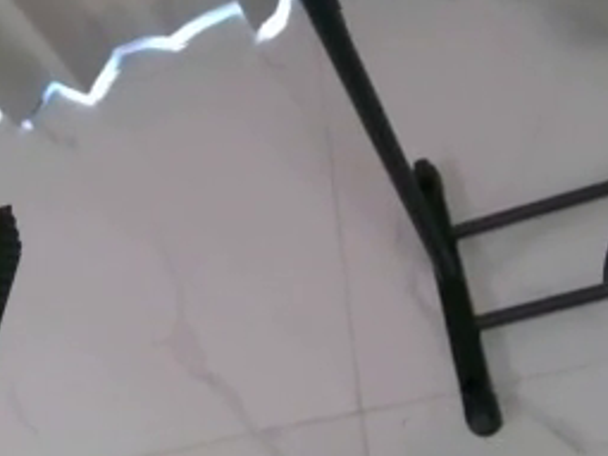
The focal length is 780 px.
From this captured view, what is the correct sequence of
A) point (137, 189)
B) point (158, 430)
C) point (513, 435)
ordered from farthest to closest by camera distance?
point (137, 189), point (158, 430), point (513, 435)

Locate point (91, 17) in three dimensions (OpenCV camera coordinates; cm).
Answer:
(-42.8, -42.0, 155.4)

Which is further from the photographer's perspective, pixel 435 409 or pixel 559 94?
pixel 559 94

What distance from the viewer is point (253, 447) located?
40.88 inches

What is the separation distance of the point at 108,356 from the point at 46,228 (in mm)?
340

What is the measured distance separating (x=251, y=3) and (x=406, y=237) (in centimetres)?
60.5

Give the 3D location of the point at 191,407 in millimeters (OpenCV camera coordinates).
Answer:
(-162, 258, 1110)

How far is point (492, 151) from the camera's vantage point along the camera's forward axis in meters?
1.168

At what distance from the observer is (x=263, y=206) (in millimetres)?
1273

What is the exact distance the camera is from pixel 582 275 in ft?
3.322

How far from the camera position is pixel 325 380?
1.058 meters

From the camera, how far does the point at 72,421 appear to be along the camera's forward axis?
117.0cm

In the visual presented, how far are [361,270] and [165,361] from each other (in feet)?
1.065

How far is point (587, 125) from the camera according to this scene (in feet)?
3.716

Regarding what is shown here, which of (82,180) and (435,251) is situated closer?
(435,251)

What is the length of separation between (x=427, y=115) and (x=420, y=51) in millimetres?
146

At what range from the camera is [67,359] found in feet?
4.070

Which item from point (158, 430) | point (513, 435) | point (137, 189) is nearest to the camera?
point (513, 435)

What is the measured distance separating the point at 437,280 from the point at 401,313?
0.216 ft

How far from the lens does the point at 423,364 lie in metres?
1.022

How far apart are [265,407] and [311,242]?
266 millimetres

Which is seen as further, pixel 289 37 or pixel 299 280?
pixel 289 37

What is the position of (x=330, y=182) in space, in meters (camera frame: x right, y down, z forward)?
(0.039, -0.070, 1.247)
